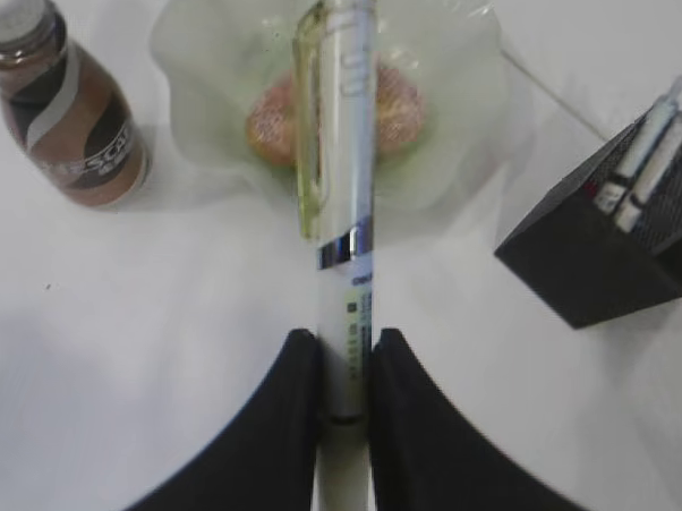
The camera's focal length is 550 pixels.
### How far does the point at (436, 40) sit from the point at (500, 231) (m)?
Straight line: 0.142 m.

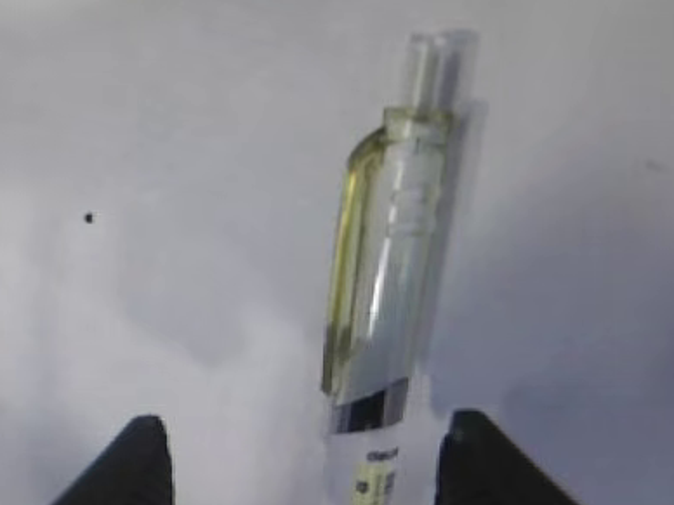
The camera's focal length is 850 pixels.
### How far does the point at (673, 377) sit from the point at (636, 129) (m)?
Straight line: 0.039 m.

